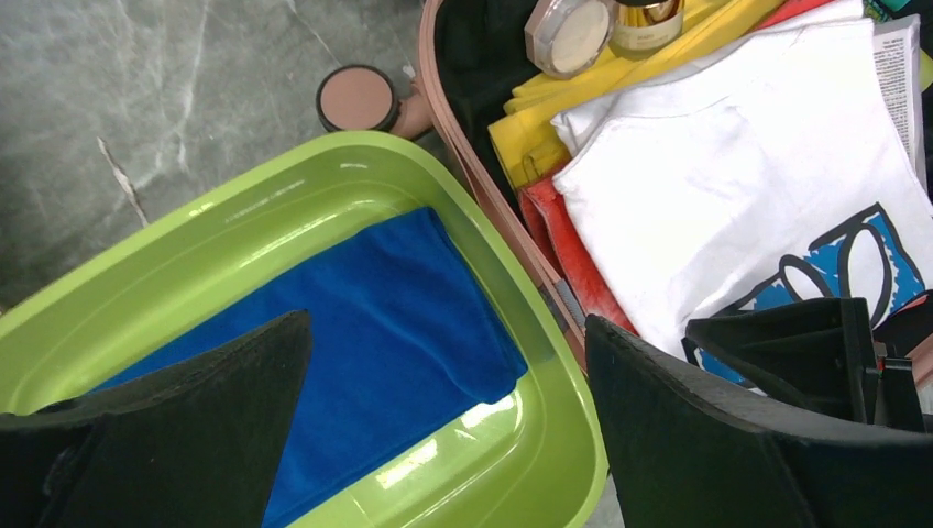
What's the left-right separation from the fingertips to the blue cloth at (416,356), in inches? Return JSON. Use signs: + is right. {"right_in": -1.1}
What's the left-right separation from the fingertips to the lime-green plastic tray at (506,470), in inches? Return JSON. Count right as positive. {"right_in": 1.4}
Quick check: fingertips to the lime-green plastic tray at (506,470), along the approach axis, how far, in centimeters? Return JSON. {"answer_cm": 2.3}
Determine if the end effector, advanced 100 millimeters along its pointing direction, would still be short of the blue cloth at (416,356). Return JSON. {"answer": false}
